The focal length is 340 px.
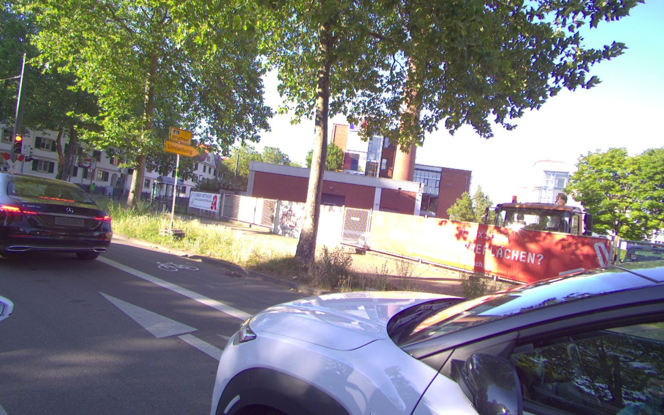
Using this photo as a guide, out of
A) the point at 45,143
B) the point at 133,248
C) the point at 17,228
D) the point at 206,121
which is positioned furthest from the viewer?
the point at 45,143

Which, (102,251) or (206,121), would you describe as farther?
(206,121)

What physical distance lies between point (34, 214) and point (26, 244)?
1.48ft

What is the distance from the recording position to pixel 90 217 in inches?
231

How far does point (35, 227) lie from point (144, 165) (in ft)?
38.9

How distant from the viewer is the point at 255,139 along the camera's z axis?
18.4 meters

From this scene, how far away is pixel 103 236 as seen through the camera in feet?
19.8

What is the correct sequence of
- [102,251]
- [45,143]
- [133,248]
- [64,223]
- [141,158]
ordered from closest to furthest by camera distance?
[64,223] → [102,251] → [133,248] → [141,158] → [45,143]

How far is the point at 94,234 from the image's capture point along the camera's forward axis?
591cm

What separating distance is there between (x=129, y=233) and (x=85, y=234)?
18.8ft

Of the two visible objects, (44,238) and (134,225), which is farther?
(134,225)

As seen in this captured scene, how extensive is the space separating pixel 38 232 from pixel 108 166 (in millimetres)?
62081

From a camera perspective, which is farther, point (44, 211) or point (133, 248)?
point (133, 248)

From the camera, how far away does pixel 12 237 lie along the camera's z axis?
5.05 meters

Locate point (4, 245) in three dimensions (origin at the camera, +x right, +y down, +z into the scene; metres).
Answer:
(-4.87, 0.41, 5.05)

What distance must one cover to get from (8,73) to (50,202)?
1292 inches

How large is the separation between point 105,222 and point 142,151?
36.2ft

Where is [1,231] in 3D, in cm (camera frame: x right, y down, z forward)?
(-491, 20, 505)

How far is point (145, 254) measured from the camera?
27.9 feet

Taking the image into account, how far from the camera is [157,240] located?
10204 mm

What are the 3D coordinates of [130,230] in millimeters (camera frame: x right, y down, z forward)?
(-6712, 450, 11275)

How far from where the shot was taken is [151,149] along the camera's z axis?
15763 mm

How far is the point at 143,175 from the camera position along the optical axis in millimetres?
15985
